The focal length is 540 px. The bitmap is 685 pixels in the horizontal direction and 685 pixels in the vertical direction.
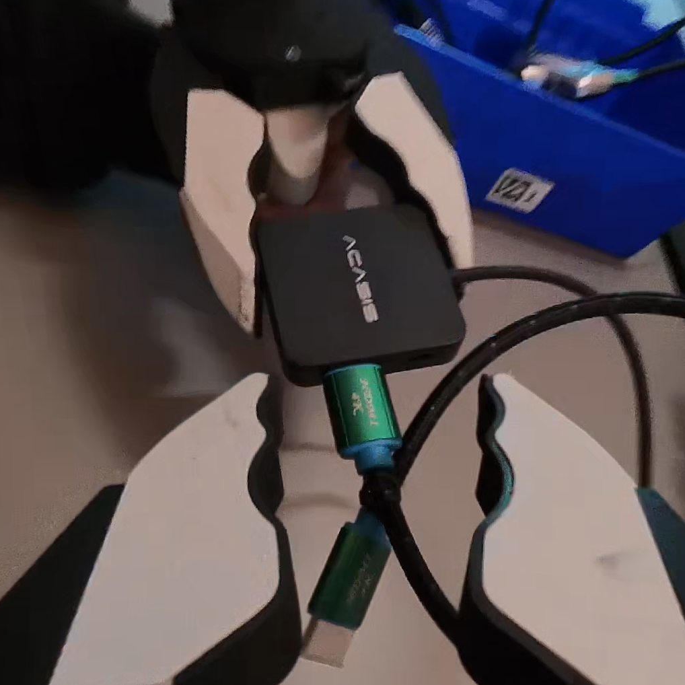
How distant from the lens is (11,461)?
241 millimetres

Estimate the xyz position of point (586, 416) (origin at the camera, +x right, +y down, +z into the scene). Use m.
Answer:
(0.171, 0.053, 0.361)

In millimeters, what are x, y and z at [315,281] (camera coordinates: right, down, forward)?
(-8, -18, 181)

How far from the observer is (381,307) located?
6.95 inches

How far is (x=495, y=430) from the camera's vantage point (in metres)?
0.10

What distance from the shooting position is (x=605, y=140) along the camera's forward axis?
0.37 meters

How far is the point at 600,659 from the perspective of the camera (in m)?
0.06

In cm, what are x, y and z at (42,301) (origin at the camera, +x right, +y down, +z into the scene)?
(-14.7, -1.7, 28.6)

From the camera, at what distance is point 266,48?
0.22 meters

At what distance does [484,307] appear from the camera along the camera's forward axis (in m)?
0.39

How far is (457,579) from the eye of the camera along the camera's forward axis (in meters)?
0.27

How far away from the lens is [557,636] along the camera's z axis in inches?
2.42
